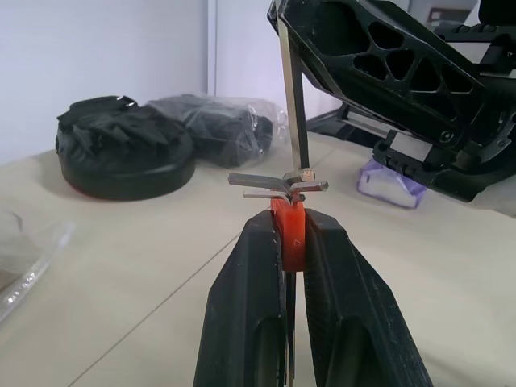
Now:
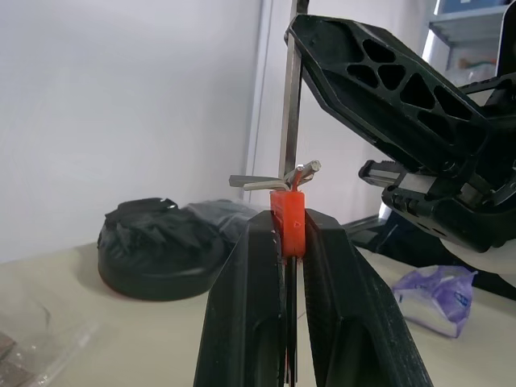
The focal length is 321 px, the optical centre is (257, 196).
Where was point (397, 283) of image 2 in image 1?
[365, 165]
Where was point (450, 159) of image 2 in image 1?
on the gripper
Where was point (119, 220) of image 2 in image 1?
[75, 122]
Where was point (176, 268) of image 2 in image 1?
[146, 166]
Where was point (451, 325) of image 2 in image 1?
[411, 198]
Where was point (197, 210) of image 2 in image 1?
[159, 107]
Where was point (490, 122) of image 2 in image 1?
on the gripper
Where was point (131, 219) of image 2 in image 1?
[87, 120]
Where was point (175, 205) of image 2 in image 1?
[134, 103]
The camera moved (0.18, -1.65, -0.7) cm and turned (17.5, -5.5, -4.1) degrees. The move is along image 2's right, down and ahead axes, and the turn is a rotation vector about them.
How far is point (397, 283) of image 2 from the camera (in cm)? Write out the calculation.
In image 1: (365, 165)
Lens distortion: small
With the camera's turn undone = (365, 165) rotated by (-17.5, 5.5, 4.1) degrees = (402, 274)
Parallax in y = 274 - 283 = -9 px, too small to triangulate
Estimated depth ~ 47.8 cm
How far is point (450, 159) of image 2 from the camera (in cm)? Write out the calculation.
In image 1: it moves with the camera, so can't triangulate
Estimated depth ~ 10.0 cm
